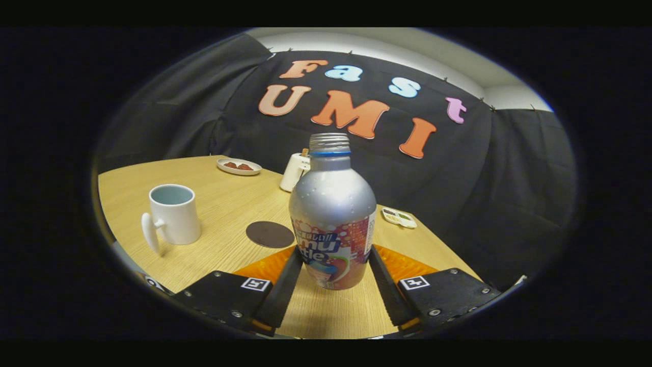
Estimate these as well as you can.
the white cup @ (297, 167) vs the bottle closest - the bottle
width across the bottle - 6 cm
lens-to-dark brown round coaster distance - 33 cm
